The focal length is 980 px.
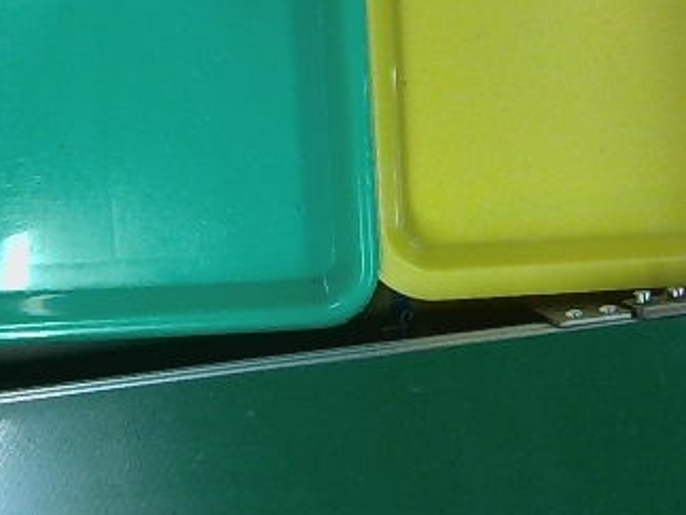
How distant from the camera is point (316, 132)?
1.547ft

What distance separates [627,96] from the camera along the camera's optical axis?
1.566 ft

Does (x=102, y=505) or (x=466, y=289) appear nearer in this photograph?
(x=102, y=505)

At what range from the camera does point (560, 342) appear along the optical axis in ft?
1.388

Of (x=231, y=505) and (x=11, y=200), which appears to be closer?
(x=231, y=505)

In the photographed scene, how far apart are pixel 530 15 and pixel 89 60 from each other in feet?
0.703

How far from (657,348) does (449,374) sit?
0.300ft

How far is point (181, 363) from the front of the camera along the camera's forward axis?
48.3cm

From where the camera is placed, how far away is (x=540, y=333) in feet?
1.387

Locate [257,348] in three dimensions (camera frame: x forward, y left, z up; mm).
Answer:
(479, 41, -44)

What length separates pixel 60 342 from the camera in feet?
1.586

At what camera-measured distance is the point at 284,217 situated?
18.76 inches

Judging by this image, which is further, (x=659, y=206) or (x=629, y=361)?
(x=659, y=206)

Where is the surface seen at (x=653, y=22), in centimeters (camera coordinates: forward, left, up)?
(47.4, -15.3, 11.6)

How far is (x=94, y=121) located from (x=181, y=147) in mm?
43

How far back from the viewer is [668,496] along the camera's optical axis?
429 millimetres

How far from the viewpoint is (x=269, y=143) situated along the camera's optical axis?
1.554ft

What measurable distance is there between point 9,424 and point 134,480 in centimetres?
5.8

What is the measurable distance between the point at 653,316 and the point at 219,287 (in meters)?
0.203

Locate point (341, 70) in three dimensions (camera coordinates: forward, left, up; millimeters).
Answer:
(453, 0, 87)

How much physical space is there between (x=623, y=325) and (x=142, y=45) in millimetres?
259
